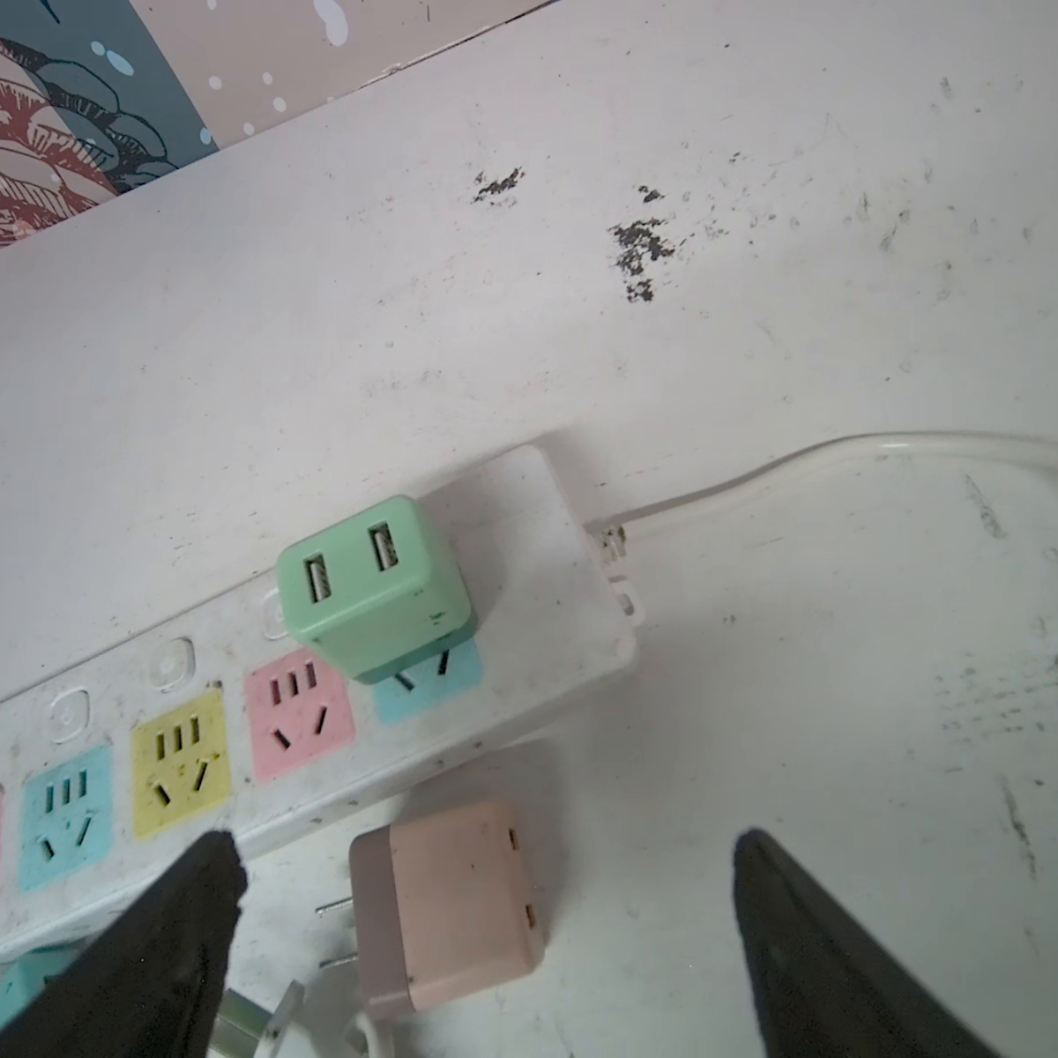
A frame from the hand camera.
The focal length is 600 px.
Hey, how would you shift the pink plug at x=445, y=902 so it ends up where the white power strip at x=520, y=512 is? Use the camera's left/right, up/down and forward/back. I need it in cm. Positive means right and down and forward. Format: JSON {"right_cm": 2.2, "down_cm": -9.6, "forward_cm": 3.6}
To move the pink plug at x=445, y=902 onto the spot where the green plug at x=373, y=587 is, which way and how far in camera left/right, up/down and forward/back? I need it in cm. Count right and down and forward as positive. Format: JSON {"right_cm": -1.6, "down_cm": -7.9, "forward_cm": -1.4}
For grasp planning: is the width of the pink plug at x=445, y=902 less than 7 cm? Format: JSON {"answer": true}
